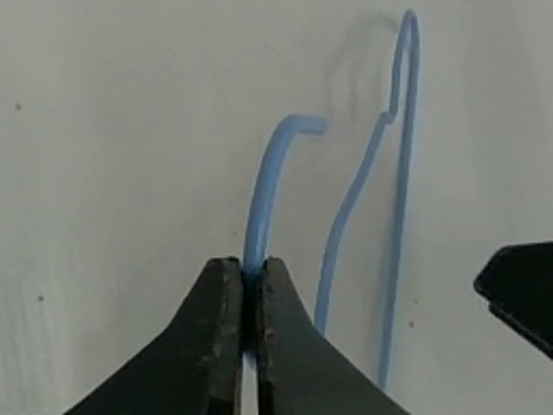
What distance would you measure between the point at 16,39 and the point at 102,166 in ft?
0.177

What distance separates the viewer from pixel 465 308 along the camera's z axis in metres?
0.380

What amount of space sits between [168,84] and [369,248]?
0.109 m

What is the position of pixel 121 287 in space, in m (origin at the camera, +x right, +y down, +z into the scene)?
(-0.055, 0.028, 0.294)

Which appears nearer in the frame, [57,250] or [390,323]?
[57,250]

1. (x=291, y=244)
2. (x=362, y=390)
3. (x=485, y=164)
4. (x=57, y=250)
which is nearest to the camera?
(x=362, y=390)

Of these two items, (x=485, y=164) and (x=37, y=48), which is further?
(x=485, y=164)

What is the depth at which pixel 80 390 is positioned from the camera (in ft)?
0.917

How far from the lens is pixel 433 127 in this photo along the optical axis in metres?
0.392

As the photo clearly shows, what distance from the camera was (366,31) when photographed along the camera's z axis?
38.2 centimetres

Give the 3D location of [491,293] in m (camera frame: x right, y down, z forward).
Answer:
(0.048, 0.019, 0.193)

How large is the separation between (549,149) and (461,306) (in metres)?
0.108

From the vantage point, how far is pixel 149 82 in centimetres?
31.6

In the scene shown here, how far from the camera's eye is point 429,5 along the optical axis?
40.8 cm

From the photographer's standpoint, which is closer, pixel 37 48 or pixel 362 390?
pixel 362 390

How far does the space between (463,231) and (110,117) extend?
0.571 feet

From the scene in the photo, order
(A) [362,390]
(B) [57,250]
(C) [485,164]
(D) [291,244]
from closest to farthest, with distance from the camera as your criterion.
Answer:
(A) [362,390]
(B) [57,250]
(D) [291,244]
(C) [485,164]

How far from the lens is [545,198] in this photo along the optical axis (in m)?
0.424

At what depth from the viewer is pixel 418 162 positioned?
38.3cm

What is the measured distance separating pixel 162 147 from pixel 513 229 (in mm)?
184

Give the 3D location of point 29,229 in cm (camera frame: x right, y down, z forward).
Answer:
(-8.3, 0.7, 28.0)

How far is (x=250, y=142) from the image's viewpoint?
1.101 ft

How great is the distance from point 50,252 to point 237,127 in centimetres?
9.2
